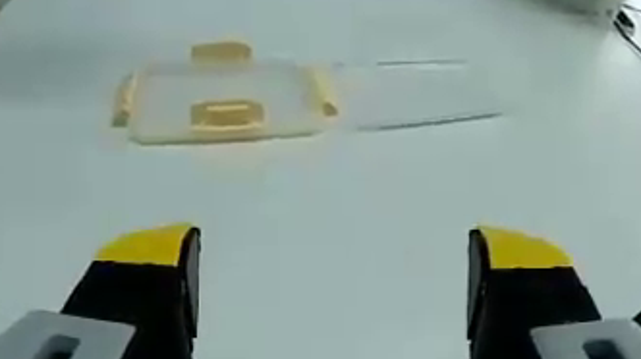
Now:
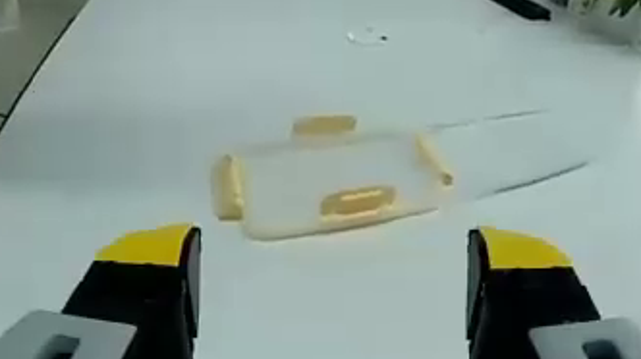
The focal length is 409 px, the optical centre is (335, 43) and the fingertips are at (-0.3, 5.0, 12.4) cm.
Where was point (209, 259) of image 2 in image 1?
[94, 156]
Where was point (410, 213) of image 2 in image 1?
[285, 134]
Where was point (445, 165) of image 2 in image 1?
[331, 96]
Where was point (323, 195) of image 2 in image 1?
[191, 105]
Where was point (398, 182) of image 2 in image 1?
[268, 102]
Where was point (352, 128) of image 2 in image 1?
[247, 57]
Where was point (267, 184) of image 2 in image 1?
[156, 98]
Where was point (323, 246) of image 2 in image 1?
[200, 154]
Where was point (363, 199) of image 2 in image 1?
[230, 112]
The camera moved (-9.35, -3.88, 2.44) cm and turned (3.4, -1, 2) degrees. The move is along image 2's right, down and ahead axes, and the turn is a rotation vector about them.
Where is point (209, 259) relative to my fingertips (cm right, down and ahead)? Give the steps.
Match in image 1: (94, 156)
Lens distortion: too large to triangulate
Depth ≈ 25.2 cm
Right of the camera ≈ -8.9 cm
Down from the camera ≈ 15.3 cm
Offset = (right, down, depth) - fingertips = (-8.9, 15.3, 25.2) - (-0.3, 5.0, 12.4) = (-8.6, 10.3, 12.8) cm
Between the fingers? no
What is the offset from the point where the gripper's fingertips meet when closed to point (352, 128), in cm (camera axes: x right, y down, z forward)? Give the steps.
Match in image 1: (247, 57)
Lens distortion: small
Corrected for the turn = (247, 57) rotated by (-3.4, 1, -2) degrees = (255, 84)
Shift in x = 255 - 352 = -97 px
Pixels from centre = 255 - 335 = -80 px
Depth = (focal length × move right - pixels from centre × move ahead) / shift = (409 × (-9.35) - (-80) × 2.44) / (-97) = (-3824.15 - (-195.2)) / (-97) = -3628.95 / (-97) = 37.4 cm
Right of the camera = (x - centre x) × depth / focal length = (352 - 335) × 37.4 / 409 = 1.6 cm
Down from the camera = (y - centre y) × depth / focal length = (128 - 43) × 37.4 / 409 = 7.8 cm
Offset = (right, down, depth) - fingertips = (1.6, 7.8, 37.4) - (-0.3, 5.0, 12.4) = (1.9, 2.8, 25.0) cm
Between the fingers? no
